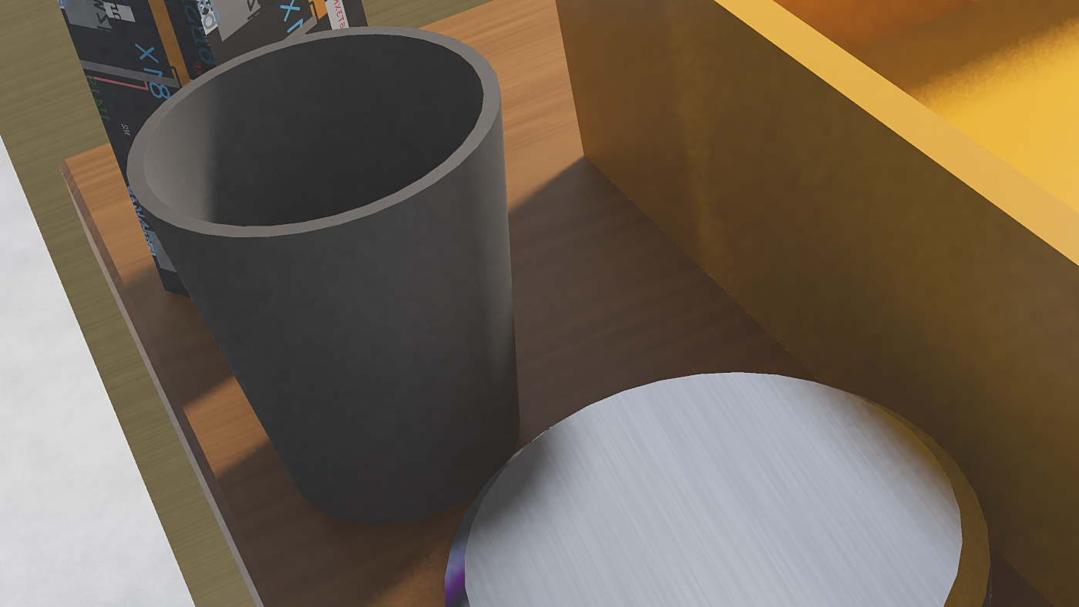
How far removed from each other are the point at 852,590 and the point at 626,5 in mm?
150

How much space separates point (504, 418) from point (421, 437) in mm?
22

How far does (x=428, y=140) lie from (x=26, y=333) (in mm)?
1289

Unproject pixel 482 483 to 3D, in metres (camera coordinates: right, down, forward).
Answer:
(-0.011, 0.035, 0.351)

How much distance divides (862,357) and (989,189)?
2.69 inches

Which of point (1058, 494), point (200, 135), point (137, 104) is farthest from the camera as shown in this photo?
point (137, 104)

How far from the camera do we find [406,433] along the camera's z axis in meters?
0.332

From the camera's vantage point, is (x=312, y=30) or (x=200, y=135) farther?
(x=312, y=30)

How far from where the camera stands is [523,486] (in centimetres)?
29.9

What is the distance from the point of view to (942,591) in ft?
0.874

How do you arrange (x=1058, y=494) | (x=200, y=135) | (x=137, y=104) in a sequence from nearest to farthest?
(x=1058, y=494) < (x=200, y=135) < (x=137, y=104)

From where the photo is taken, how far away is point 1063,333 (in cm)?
26.8

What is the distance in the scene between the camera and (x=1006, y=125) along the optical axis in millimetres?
413

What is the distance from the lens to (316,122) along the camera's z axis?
1.161 feet

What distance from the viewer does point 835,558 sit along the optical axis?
0.275m

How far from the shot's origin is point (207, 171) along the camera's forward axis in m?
0.343

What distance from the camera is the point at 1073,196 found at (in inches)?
15.29

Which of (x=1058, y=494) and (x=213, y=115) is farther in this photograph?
(x=213, y=115)

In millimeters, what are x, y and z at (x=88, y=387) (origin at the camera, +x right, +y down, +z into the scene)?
(-368, 69, 1493)

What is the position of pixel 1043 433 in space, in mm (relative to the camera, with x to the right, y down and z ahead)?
(79, 20, 285)

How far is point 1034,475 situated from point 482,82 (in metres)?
0.115

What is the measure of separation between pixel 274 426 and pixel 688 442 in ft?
0.272

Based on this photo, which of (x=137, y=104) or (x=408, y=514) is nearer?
(x=408, y=514)
